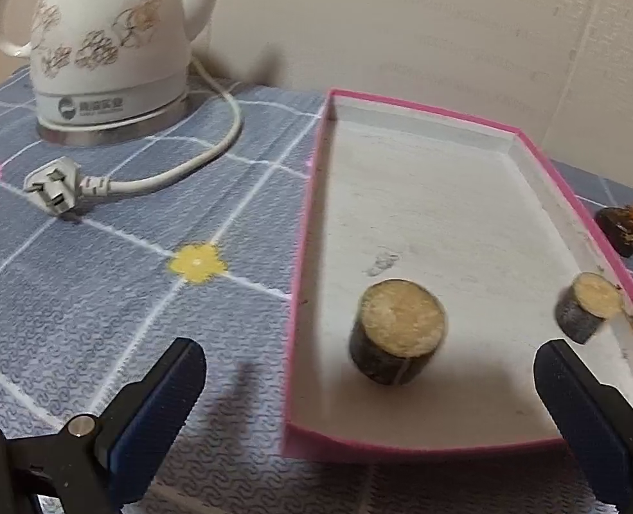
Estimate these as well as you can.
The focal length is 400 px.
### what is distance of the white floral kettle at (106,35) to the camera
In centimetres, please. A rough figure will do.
Around 22 cm.

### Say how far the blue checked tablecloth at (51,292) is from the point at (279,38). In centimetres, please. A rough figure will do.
Around 33 cm.

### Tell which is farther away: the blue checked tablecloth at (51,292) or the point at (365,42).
The point at (365,42).

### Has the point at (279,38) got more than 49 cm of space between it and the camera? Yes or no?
No.

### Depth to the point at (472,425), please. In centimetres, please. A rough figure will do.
Around 14 cm.

